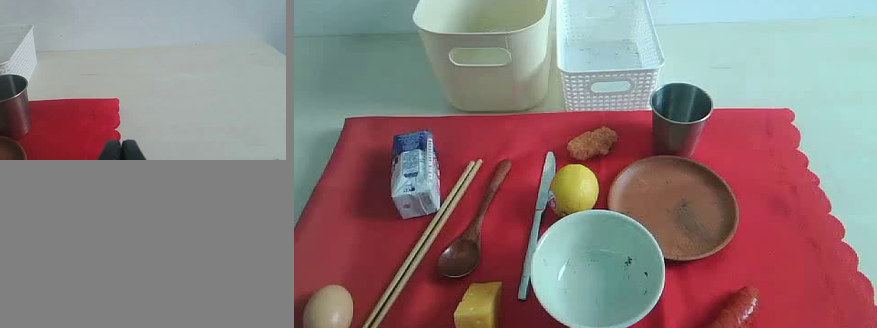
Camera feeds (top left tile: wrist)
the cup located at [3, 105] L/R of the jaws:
Left
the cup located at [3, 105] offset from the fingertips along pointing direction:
221 millimetres
